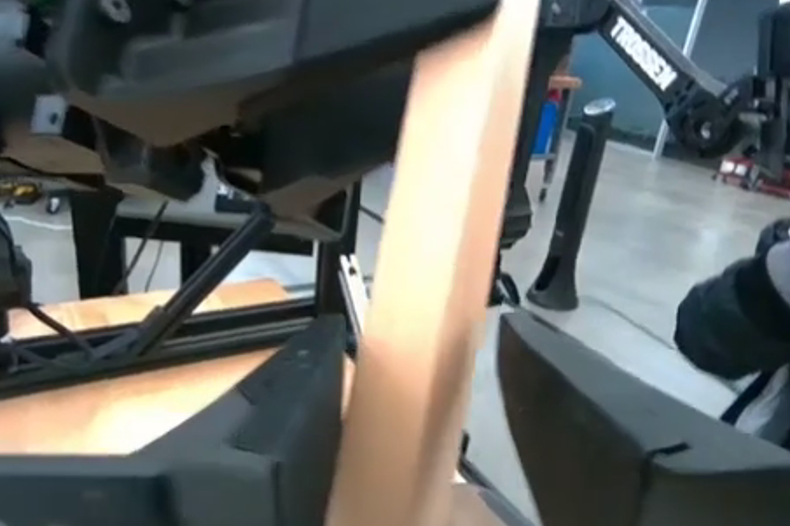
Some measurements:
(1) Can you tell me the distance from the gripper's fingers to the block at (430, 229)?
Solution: around 2.8 cm
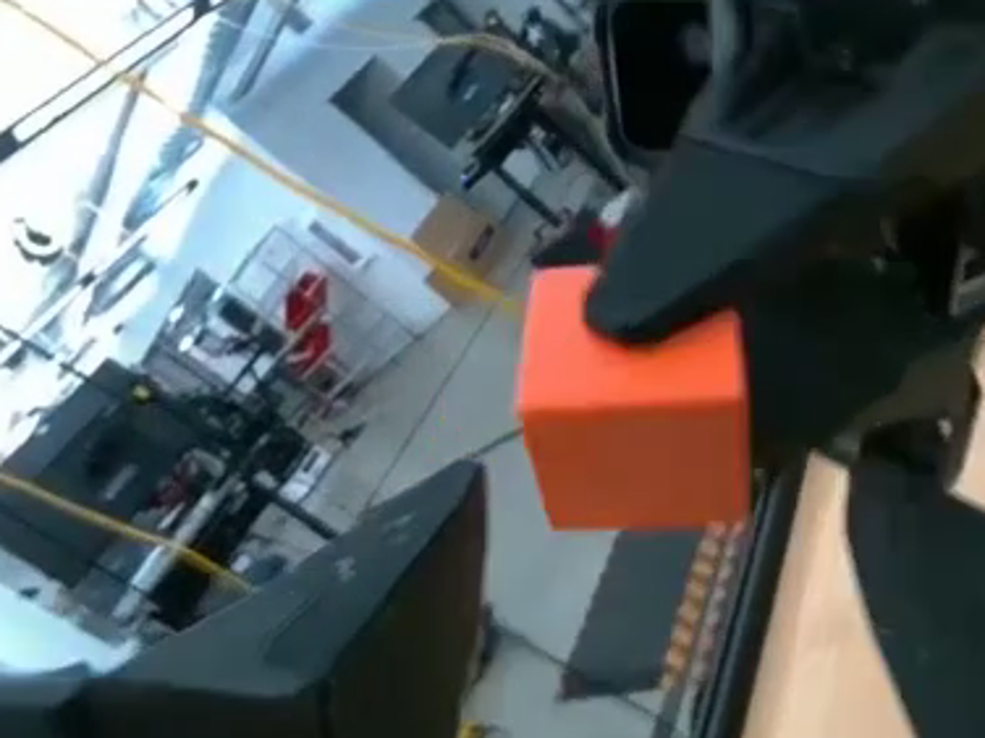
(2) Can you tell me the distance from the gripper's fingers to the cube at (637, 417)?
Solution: around 1.3 cm
